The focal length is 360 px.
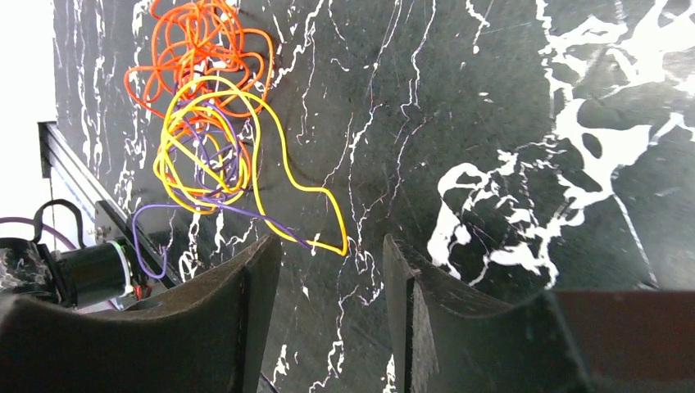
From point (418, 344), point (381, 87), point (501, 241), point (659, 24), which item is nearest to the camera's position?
point (418, 344)

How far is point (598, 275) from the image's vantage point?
0.414 ft

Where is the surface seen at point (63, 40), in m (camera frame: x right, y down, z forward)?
(-0.354, -0.198, 0.436)

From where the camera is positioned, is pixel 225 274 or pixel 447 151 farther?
pixel 447 151

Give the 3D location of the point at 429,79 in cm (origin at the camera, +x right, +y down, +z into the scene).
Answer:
(3.5, -5.2, 15.4)

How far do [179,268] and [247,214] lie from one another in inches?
5.30

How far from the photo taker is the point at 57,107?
0.496 metres

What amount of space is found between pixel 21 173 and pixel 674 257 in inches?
29.88

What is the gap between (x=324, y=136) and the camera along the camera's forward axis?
0.644ft

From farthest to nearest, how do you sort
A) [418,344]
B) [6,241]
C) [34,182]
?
1. [34,182]
2. [6,241]
3. [418,344]

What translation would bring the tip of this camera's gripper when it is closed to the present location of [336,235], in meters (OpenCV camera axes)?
(0.001, 0.002, 0.053)

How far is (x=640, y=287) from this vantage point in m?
0.119

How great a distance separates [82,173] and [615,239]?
0.576 metres

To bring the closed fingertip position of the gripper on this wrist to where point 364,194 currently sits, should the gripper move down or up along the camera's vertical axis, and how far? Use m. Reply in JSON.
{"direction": "up", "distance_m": 0.021}

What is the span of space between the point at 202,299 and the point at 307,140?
0.458 ft

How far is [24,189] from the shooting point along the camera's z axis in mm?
565

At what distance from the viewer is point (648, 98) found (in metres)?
0.111

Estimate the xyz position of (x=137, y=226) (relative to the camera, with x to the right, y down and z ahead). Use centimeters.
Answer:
(-22.9, 2.8, 38.2)

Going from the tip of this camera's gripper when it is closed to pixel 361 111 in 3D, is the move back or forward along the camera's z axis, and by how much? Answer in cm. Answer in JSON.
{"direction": "forward", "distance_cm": 2.9}

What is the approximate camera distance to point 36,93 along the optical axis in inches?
20.36

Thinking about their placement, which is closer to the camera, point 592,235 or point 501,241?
point 592,235

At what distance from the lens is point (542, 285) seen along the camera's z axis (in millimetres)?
139

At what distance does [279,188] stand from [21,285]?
26.4 cm

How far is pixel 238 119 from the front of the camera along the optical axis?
24.2 cm

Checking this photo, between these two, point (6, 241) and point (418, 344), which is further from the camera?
point (6, 241)

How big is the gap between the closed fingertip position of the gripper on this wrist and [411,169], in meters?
0.052

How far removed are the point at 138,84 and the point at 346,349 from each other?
0.984ft
